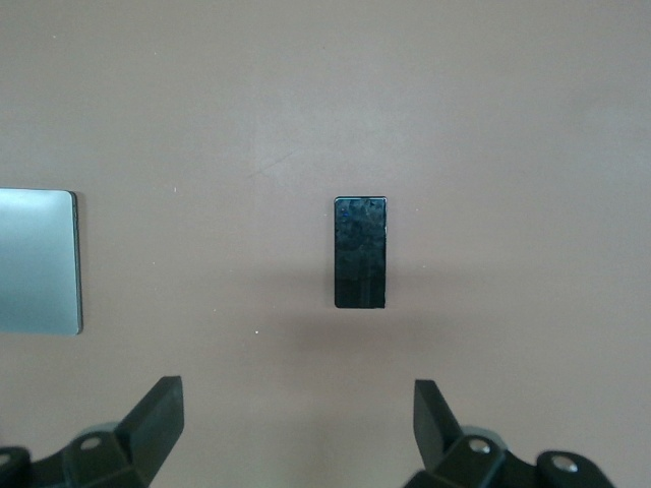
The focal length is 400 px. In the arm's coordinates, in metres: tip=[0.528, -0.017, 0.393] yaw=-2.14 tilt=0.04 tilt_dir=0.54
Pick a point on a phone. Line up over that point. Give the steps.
Phone: at (360, 216)
Where the gripper would land: (329, 260)
Offset right in the picture ≈ 0.044 m
Offset up in the picture ≈ 0.063 m
Picture right, in the arm's axes = (cos(yaw), sin(yaw)) = (cos(-2.14), sin(-2.14)) = (-0.539, -0.842)
Picture up, in the arm's axes = (-sin(yaw), cos(yaw)) = (0.842, -0.539)
Move = offset right * picture right + offset up * picture up = 0.044 * (-0.539, -0.842) + 0.063 * (0.842, -0.539) = (0.029, -0.071) m
New position = tip + move = (0.528, -0.017) + (0.029, -0.071) = (0.557, -0.088) m
Distance to move = sqrt(0.029^2 + (-0.071)^2) = 0.077 m
Lined up before moving (within 0.02 m)? 0.077 >= 0.02, so no
